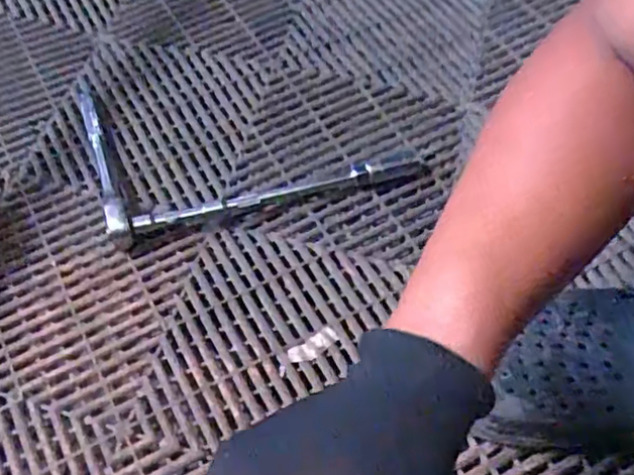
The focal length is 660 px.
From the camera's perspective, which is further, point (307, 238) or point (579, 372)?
point (307, 238)

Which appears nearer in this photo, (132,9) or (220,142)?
(220,142)

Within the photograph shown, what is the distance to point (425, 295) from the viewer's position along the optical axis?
0.292 m

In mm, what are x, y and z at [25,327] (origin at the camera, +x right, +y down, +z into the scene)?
(-242, 74, 523)

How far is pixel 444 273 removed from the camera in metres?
0.298

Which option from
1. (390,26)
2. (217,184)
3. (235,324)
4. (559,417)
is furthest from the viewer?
(390,26)

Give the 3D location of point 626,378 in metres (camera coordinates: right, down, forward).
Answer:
(0.202, 0.093, 0.448)

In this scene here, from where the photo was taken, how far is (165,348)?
1.700 feet

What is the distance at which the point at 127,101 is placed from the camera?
0.665 metres

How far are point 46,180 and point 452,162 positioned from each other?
1.265ft

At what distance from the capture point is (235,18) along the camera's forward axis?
72.2 cm

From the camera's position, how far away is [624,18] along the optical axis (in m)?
0.307

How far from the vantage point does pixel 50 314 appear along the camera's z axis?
530 mm

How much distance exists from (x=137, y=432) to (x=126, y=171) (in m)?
0.254

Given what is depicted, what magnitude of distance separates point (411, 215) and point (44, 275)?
1.077 ft

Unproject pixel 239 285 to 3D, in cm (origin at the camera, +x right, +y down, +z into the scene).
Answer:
(-6.6, 4.1, 55.4)

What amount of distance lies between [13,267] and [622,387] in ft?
1.590

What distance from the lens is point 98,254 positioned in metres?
0.567

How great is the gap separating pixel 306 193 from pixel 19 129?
0.976 ft

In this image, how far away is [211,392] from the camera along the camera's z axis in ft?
1.650

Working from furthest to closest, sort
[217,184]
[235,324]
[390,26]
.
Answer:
[390,26] > [217,184] > [235,324]

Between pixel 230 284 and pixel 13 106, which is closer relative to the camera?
pixel 230 284

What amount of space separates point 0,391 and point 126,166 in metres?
0.236
